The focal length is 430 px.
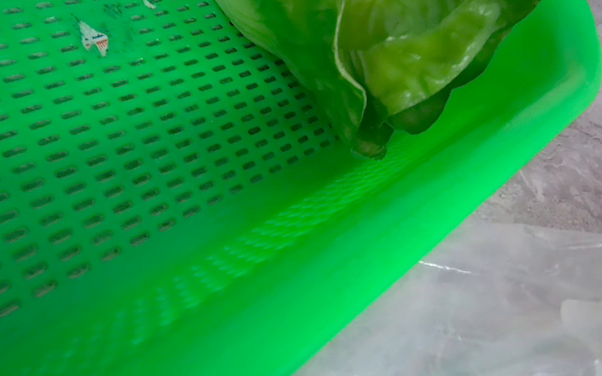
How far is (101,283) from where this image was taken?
0.496 ft

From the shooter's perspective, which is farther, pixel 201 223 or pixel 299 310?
pixel 201 223

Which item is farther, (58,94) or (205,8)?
(205,8)

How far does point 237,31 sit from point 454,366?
194mm

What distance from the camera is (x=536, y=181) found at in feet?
1.019

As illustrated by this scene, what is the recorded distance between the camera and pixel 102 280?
0.151 meters

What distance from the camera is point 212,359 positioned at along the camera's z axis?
72 millimetres

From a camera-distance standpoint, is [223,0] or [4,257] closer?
[4,257]

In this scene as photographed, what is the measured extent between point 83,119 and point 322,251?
0.123 metres

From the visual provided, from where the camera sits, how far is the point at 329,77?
0.162 meters

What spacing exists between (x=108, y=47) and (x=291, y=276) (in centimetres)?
14.6

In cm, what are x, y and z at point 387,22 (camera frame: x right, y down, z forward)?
(2.9, -5.2, 14.7)

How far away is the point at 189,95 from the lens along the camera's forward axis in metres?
0.196

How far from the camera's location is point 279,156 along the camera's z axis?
0.207m

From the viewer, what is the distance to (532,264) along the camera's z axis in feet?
0.901

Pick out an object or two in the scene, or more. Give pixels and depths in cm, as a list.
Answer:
- green basket [356, 239]: 9.5 cm

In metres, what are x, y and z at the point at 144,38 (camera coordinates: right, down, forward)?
(-0.070, -0.062, 0.195)
